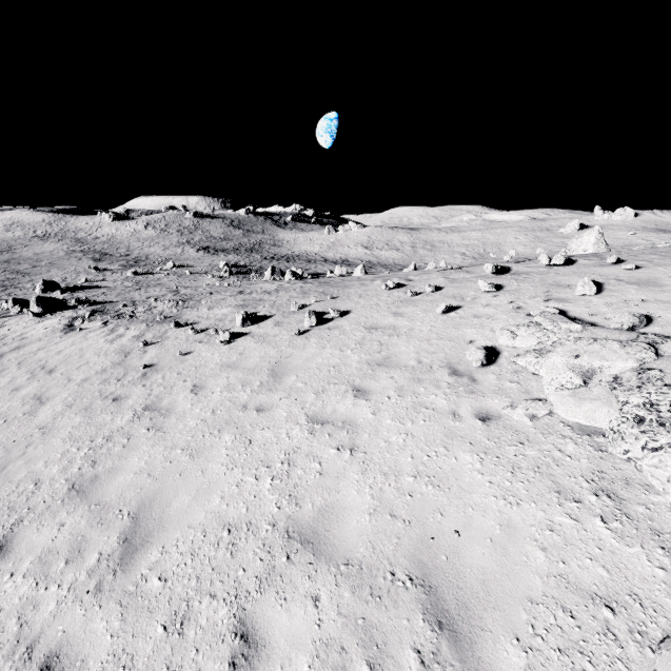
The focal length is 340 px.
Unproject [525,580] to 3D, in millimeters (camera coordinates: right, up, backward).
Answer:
(1887, -2442, -3356)

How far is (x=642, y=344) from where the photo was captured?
5.46 m

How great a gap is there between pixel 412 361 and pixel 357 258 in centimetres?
5881

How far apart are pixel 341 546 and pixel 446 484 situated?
1570 mm

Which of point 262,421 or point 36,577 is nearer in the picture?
point 36,577

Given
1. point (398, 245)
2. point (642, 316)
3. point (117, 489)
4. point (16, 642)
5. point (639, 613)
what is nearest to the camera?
point (639, 613)

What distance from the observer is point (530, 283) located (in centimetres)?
1021

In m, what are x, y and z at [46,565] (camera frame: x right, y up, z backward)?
(-3.86, -3.07, -4.49)

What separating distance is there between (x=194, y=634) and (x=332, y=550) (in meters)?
1.62

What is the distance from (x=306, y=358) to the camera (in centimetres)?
872

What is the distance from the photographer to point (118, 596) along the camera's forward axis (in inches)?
157

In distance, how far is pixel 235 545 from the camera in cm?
434

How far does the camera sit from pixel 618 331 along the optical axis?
6.23 metres

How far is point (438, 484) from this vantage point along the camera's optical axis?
452 cm

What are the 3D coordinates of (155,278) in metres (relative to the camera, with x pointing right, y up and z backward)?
(-20.93, 6.62, -39.13)

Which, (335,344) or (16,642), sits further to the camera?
(335,344)

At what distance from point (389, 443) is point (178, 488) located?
343 centimetres

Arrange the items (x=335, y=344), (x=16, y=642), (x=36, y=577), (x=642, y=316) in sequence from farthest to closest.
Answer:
(x=335, y=344), (x=642, y=316), (x=36, y=577), (x=16, y=642)

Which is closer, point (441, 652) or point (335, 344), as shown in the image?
point (441, 652)

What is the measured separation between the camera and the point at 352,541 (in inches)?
160

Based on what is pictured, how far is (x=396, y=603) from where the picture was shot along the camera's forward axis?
3.42m

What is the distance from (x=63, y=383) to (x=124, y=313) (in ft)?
30.6

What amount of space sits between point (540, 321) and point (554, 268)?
18.8 ft
